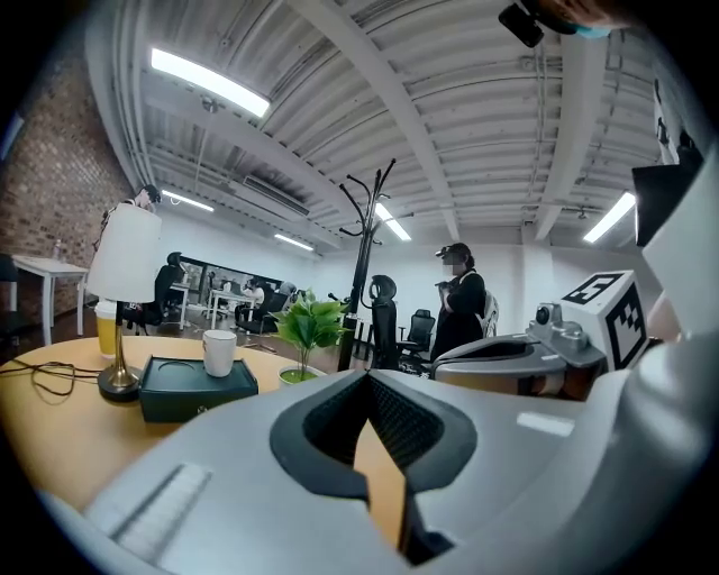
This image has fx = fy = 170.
Length of the straight line joining the point at (485, 221) and the point at (488, 268)?
1) 2.00 metres
2) 4.09 metres
3) 0.97 metres
4) 8.37 metres
3
What's the distance to the point at (488, 268) from the camera position?
1) 3.03 metres
2) 1.43 metres
3) 4.40 metres
4) 2.08 metres
1
farther from camera: the point at (316, 363) or the point at (485, 221)?
1) the point at (316, 363)
2) the point at (485, 221)
2
Check the photo: how much farther is the point at (519, 258) than the point at (481, 300)?
1) 0.34 metres
2) 1.60 metres
3) 0.95 metres
4) 0.56 metres
2
Depth to the point at (497, 217), please.
1) 1.27 metres
2) 2.69 metres
2
